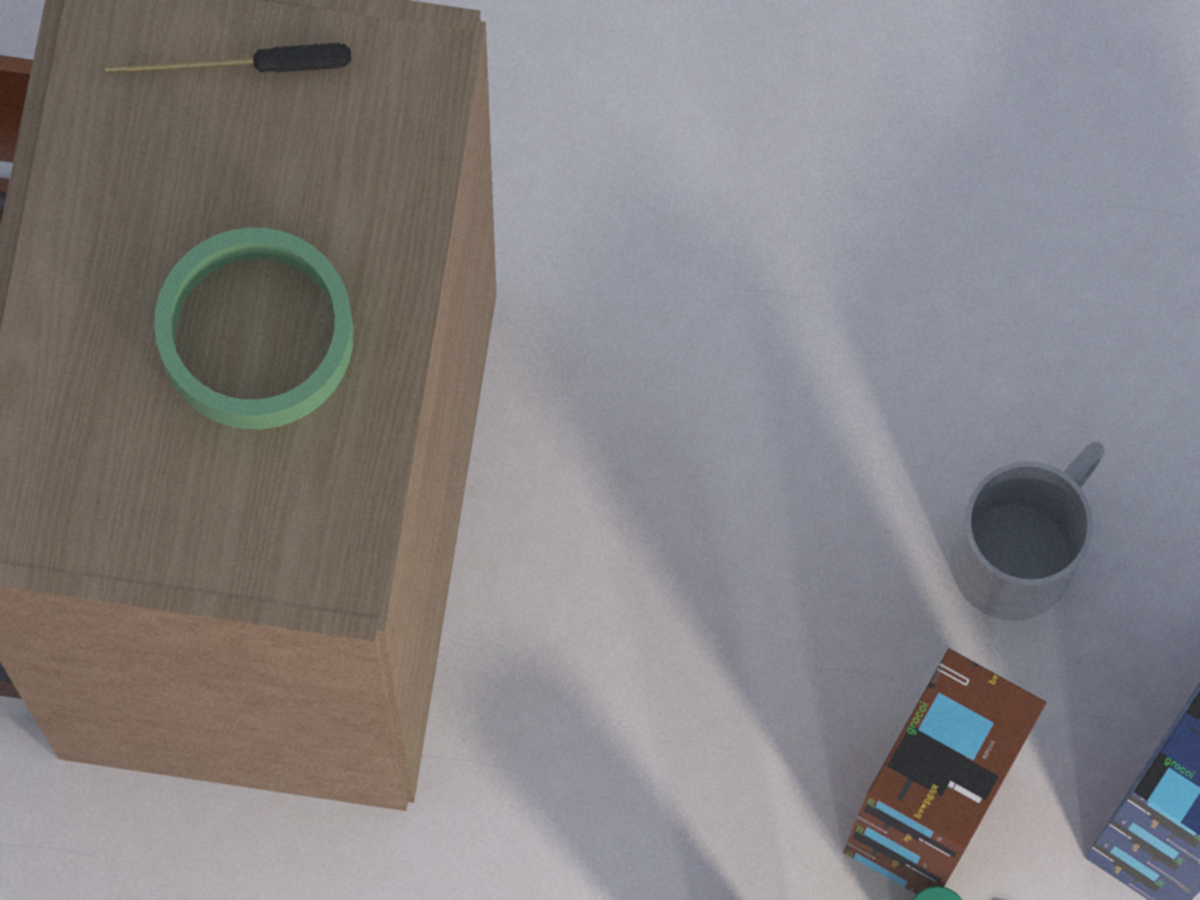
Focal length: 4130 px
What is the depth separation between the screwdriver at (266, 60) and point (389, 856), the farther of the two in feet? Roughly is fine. 1 ft
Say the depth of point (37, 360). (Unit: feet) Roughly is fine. 6 ft
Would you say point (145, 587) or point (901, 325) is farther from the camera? Point (901, 325)
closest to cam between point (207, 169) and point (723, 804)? Point (207, 169)
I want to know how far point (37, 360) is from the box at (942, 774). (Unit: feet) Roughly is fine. 2 ft
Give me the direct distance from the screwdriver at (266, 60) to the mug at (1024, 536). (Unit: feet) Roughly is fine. 2 ft
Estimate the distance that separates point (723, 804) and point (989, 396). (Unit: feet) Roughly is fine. 1 ft
